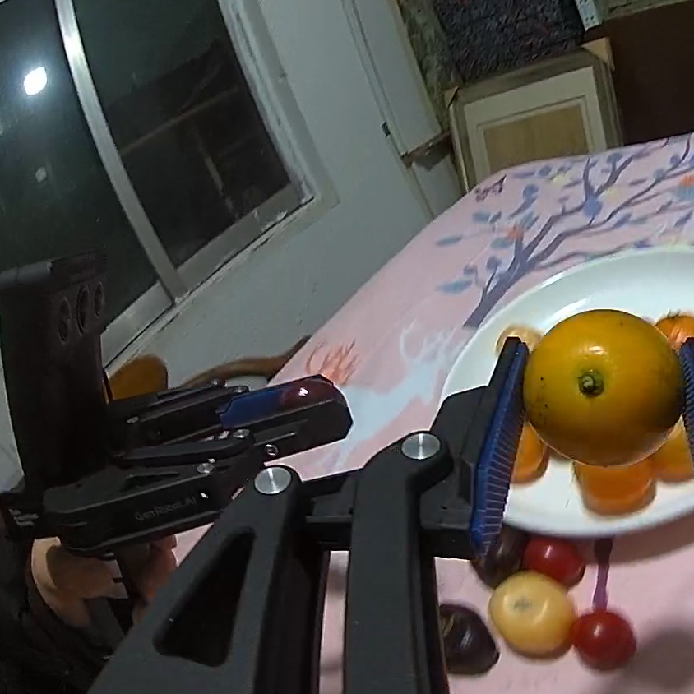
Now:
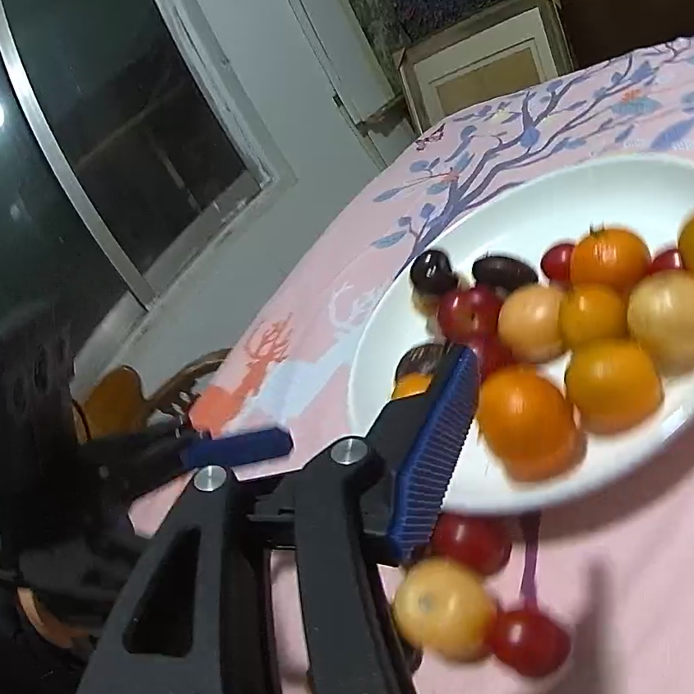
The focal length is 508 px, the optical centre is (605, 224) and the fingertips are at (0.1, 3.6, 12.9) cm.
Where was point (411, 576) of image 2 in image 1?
[507, 583]
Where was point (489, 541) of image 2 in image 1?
[570, 559]
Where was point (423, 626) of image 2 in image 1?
[518, 624]
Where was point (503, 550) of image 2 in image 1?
[580, 567]
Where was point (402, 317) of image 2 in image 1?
[482, 367]
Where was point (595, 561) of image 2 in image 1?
[659, 580]
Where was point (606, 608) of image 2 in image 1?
[667, 615]
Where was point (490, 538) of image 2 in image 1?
[571, 557]
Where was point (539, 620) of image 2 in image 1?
[615, 621]
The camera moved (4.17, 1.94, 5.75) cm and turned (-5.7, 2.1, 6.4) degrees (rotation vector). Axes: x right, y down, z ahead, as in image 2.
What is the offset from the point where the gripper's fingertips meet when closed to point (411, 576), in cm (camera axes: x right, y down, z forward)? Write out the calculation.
Same point in image 1: (507, 583)
Lens distortion: too large to triangulate
Depth by eye ≈ 15.8 cm
Right of the camera ≈ -7.9 cm
Down from the camera ≈ 14.3 cm
From the fingertips = (right, down, depth) − fingertips = (-7.9, 14.3, 15.8) − (0.1, 3.6, 12.9) = (-8.0, 10.7, 2.9) cm
Between the fingers? no
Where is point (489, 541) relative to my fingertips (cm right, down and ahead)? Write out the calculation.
Same point in image 1: (570, 559)
Lens distortion: too large to triangulate
Depth by eye ≈ 17.9 cm
Right of the camera ≈ -4.9 cm
Down from the camera ≈ 13.3 cm
From the fingertips = (right, down, depth) − fingertips = (-4.9, 13.3, 17.9) − (0.1, 3.6, 12.9) = (-5.0, 9.7, 5.0) cm
Between the fingers? no
